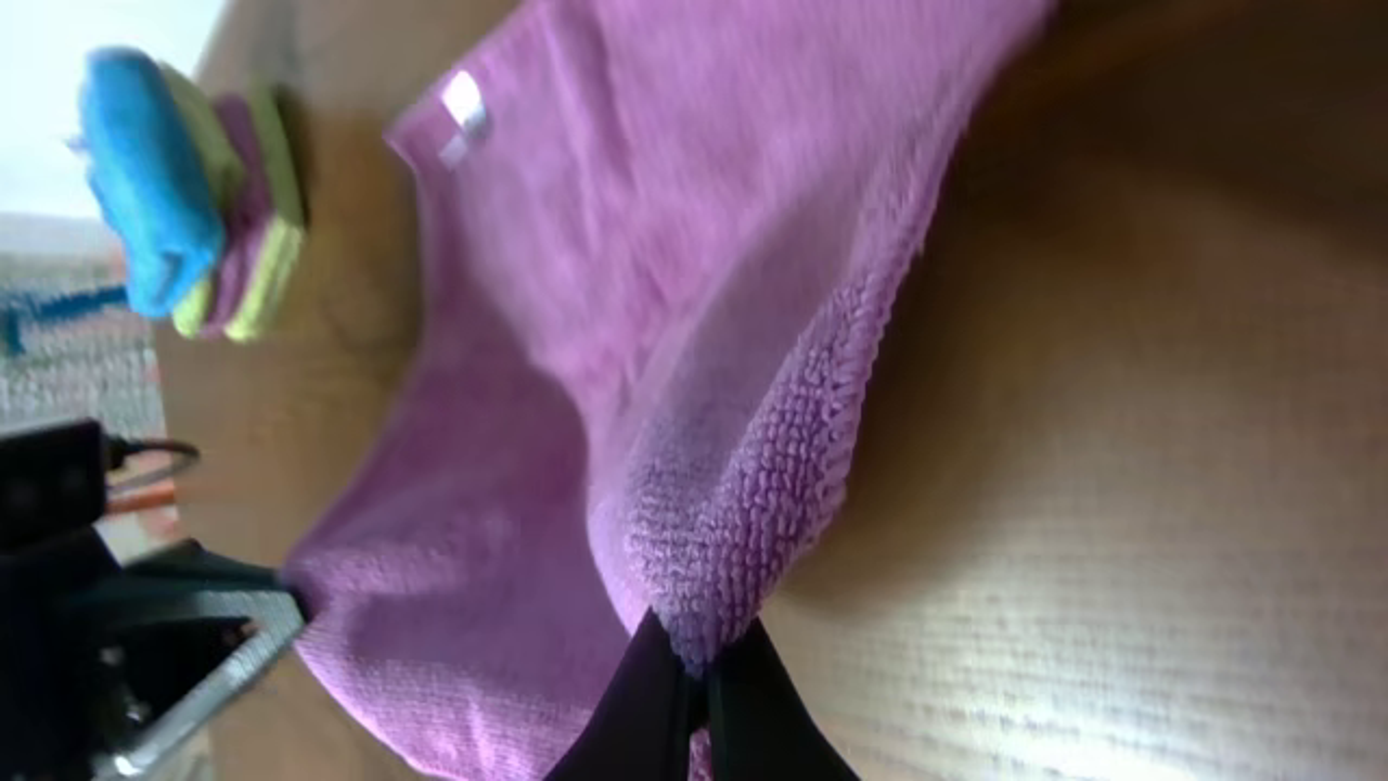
### is the bright blue cloth located at (x=146, y=176) thinner than 33 millimeters across
Reply YES or NO.
NO

### Determine the distance from the bright blue cloth located at (x=146, y=176) to the purple cloth located at (x=252, y=209). (in mm) No need to be exact.
62 millimeters

